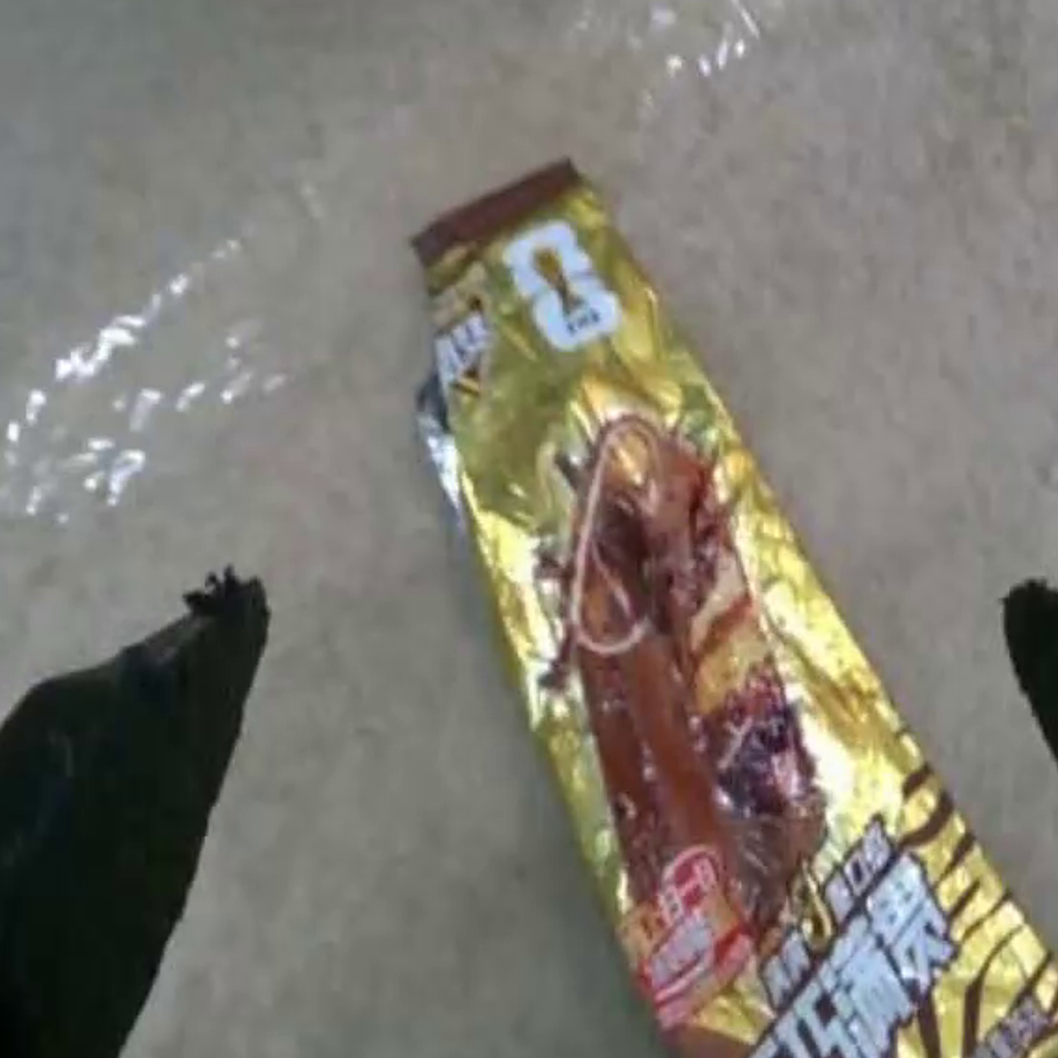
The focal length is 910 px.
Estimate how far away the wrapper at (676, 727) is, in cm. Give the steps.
Actual span ≈ 7.1 cm
Opposite edges: (563, 796), (846, 625)
Apparent span = √((846 - 563)² + (796 - 625)²) = 331 px
Distance from the camera = focal length · actual span / apparent span = 910 · 7.1 / 331 = 19.5 cm
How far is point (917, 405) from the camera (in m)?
0.229
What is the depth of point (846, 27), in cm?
26.5
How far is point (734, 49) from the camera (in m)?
0.266
